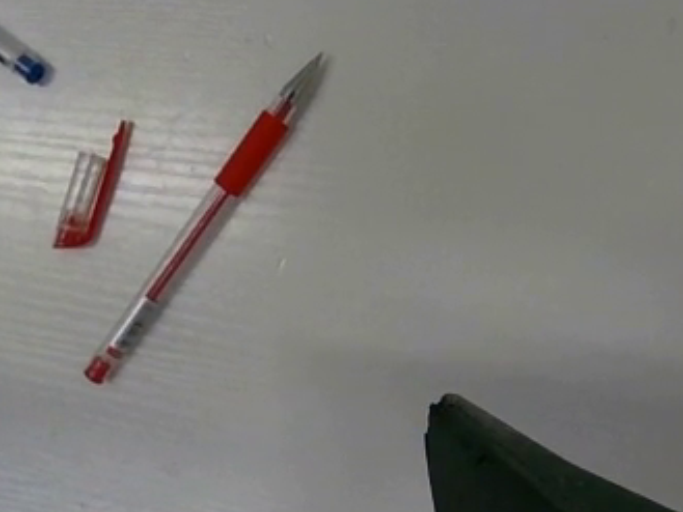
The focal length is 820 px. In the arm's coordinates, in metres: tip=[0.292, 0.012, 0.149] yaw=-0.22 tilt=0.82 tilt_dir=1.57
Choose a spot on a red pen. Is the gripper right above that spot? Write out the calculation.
Red pen: pixel (248, 160)
Where the gripper would land: (308, 334)
Gap right in the image ≈ -0.019 m
Gap up in the image ≈ 0.058 m
Image right, in the arm's axes = (cos(yaw), sin(yaw)) = (cos(-0.22), sin(-0.22)) = (0.976, -0.218)
Image up, in the arm's axes = (-sin(yaw), cos(yaw)) = (0.218, 0.976)
Move = gap right × image right + gap up × image up = -0.019 × (0.976, -0.218) + 0.058 × (0.218, 0.976) = (-0.006, 0.061) m
Target = tip + move = (0.292, 0.012) + (-0.006, 0.061) = (0.286, 0.073) m
Distance to move = √((-0.006)² + 0.061²) = 0.061 m
Lined up (within 0.02 m)? 0.061 ≥ 0.02, so no
